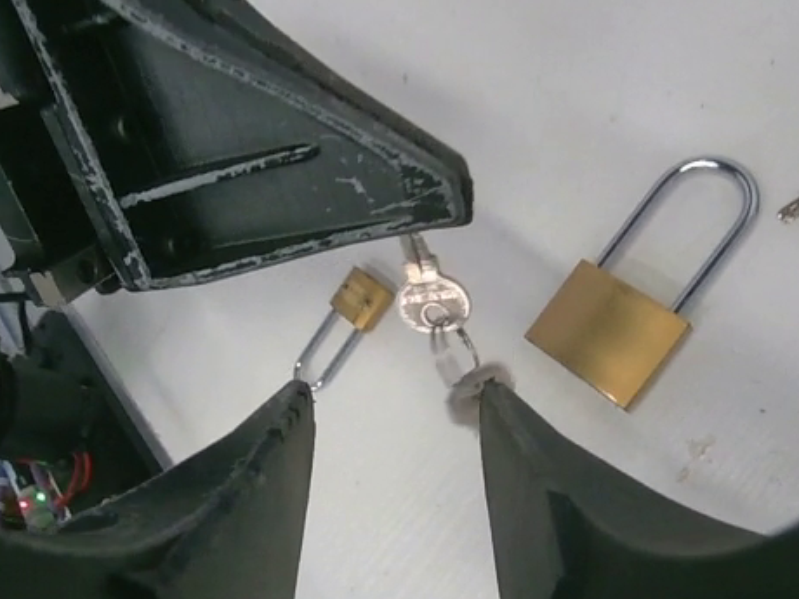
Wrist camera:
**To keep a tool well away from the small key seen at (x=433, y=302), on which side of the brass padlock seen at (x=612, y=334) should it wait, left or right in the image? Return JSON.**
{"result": "right"}

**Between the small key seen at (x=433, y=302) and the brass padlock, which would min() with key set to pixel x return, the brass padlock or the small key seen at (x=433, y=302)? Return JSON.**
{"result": "the small key"}

